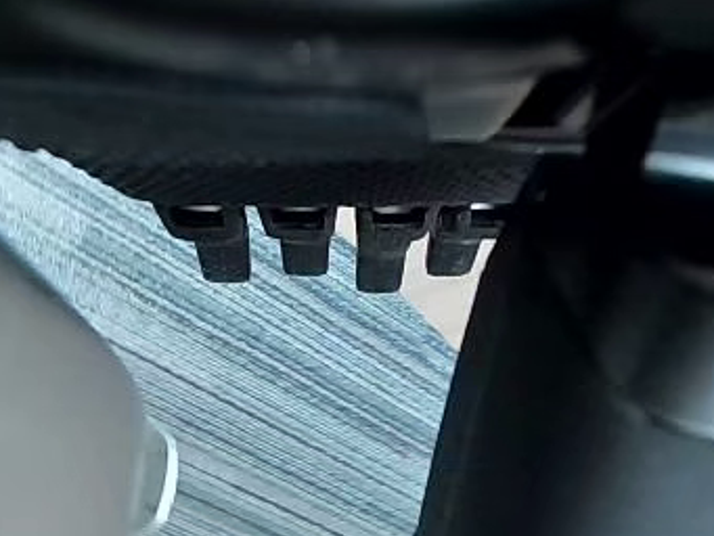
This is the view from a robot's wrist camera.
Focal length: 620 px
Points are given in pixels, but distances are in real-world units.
| the spot at <172, 369>–the spot at <218, 434> distance | 6.8cm |
| farther from lens, the spot at <172, 369> or the spot at <413, 356> | the spot at <413, 356> |
| straight-line distance the spot at <74, 149> to the spot at <222, 377> | 48.2cm |
| nearer to lens (the spot at <74, 149> / the spot at <218, 434>) | the spot at <74, 149> |
| the spot at <82, 310> observed depth | 49.2cm |
| the spot at <248, 300> camera depth | 55.6cm |
| camera range to the spot at <222, 377> | 53.0cm |
